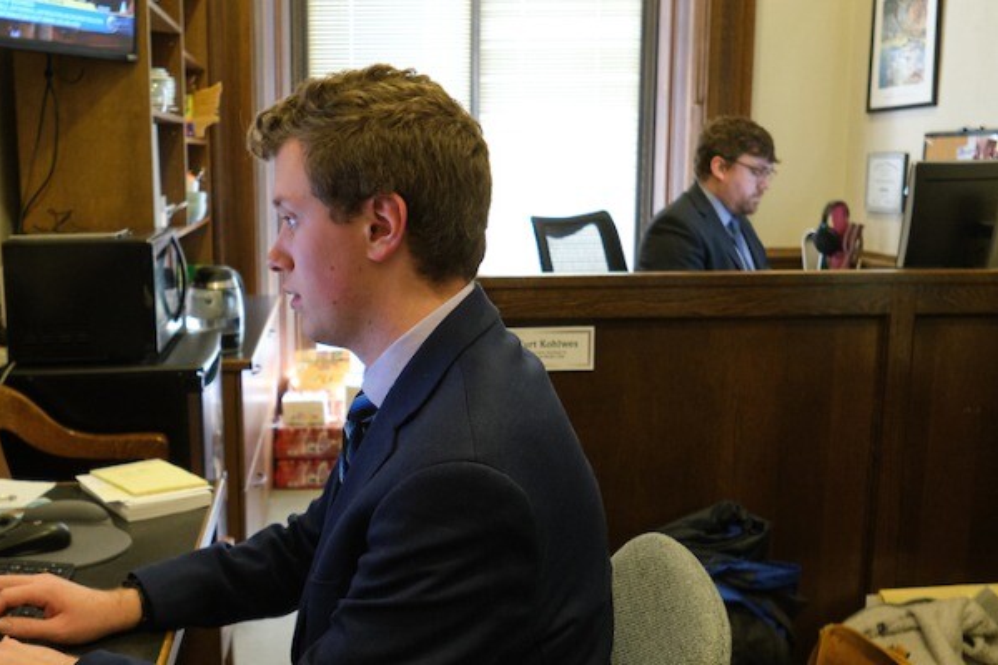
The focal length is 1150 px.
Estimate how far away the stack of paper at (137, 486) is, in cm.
169.1
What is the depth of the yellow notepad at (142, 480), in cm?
173.2
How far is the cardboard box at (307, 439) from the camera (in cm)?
448.4
